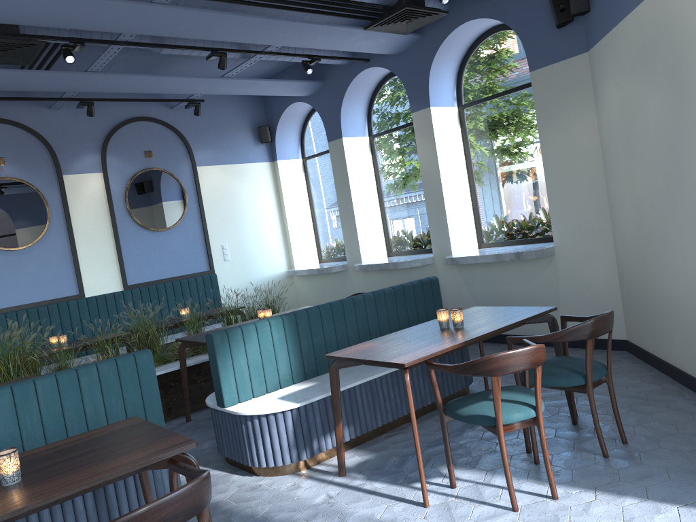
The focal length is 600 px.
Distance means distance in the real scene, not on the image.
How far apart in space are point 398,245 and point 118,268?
3.68 meters

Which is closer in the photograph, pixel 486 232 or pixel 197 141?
pixel 486 232

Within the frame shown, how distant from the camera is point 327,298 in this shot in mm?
8799

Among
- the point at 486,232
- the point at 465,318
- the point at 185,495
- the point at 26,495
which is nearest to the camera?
the point at 185,495

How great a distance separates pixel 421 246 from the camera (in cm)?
788

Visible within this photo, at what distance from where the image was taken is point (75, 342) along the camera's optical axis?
629 centimetres

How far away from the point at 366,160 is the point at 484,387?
4.13 metres

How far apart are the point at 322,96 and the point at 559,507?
642cm

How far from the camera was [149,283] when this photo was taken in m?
7.97

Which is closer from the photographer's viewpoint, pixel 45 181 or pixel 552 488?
pixel 552 488

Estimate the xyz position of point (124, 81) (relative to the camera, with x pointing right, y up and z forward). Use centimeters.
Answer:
(-239, 193, 646)

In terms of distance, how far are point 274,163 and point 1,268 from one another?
4041 mm

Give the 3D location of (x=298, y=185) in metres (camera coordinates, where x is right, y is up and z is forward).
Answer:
(-0.77, 1.18, 9.47)

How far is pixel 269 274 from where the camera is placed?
916 centimetres

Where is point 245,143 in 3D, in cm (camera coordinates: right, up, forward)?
(-153, 176, 904)

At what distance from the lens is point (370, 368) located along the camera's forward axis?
14.5 feet

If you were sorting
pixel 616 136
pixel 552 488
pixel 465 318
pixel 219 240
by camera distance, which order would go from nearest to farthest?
pixel 552 488 → pixel 465 318 → pixel 616 136 → pixel 219 240

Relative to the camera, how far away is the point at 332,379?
11.9 feet

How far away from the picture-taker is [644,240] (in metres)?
4.68

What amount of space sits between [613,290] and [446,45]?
3130 mm

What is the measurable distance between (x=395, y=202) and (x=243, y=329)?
4450 mm

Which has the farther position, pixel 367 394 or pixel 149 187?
pixel 149 187

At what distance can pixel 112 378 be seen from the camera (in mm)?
3503
